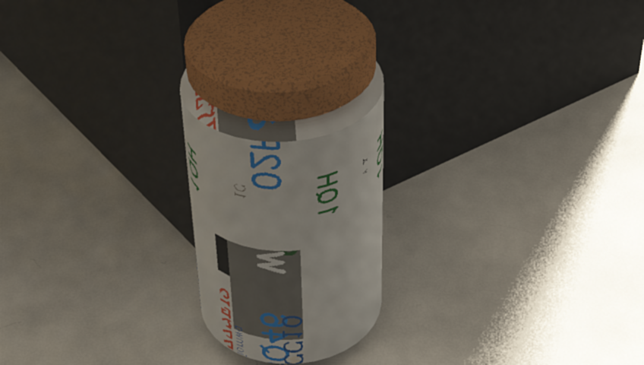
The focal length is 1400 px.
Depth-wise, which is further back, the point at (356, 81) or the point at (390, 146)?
The point at (390, 146)
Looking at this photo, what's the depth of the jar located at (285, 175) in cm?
48.0 centimeters
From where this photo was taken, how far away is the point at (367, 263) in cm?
52.5 centimeters
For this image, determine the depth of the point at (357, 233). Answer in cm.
51.0 centimeters
